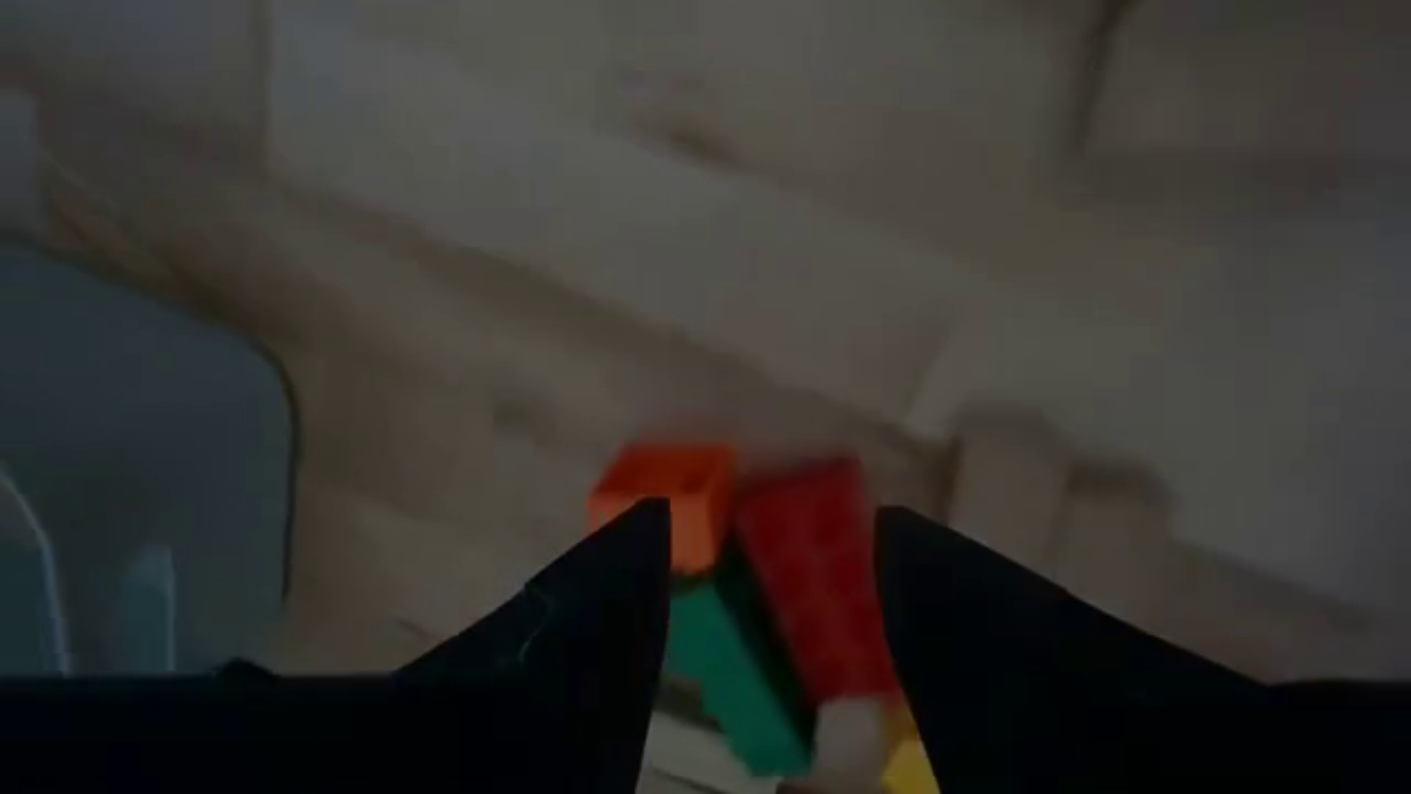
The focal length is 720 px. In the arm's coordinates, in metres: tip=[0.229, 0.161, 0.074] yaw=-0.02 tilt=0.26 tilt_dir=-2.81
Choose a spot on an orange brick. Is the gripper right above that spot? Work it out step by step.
Orange brick: at (677, 473)
Going straight down, the gripper lands at: (833, 336)
Offset right in the image ≈ -0.036 m
Offset up in the image ≈ -0.036 m
Image right, in the arm's axes = (cos(yaw), sin(yaw)) = (cos(-0.02), sin(-0.02)) = (1.000, -0.020)
Image up, in the arm's axes = (-sin(yaw), cos(yaw)) = (0.020, 1.000)
Move = offset right × image right + offset up × image up = -0.036 × (1.000, -0.020) + (-0.036) × (0.020, 1.000) = (-0.037, -0.035) m
Goal = tip + move = (0.229, 0.161) + (-0.037, -0.035) = (0.192, 0.126) m
Distance to move = √((-0.037)² + (-0.035)²) = 0.051 m
Lined up (within 0.02 m)? 0.051 ≥ 0.02, so no
